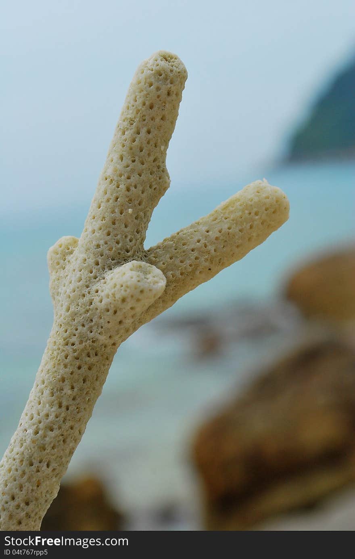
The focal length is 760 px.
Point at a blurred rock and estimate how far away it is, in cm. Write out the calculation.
Position in the image: (82, 508)
Edges: (48, 509), (120, 512)
Span in pixels = √((120 - 48)² + (512 - 509)²) = 72 px
Actual span ≈ 30.0 cm
Distance = focal length × actual span / span in pixels = 760 × 30.0 / 72 = 316.7 cm
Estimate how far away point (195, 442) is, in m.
3.403
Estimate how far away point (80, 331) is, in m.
1.801
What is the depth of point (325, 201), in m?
3.646
